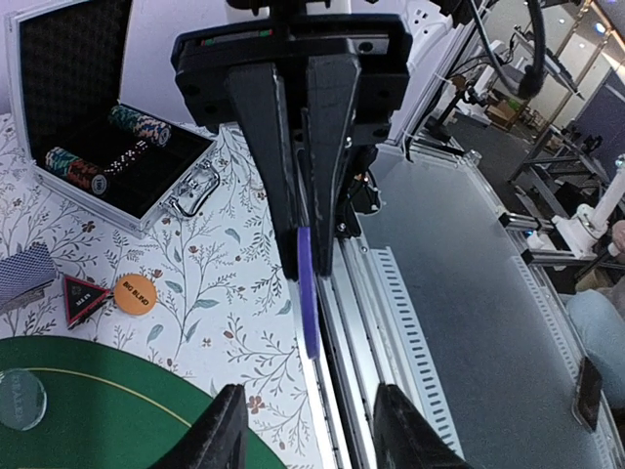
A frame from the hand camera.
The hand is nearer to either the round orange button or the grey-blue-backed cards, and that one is the round orange button.
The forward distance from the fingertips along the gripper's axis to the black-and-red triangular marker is 16.8 cm.
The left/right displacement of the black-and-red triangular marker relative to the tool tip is 23.8 cm left.
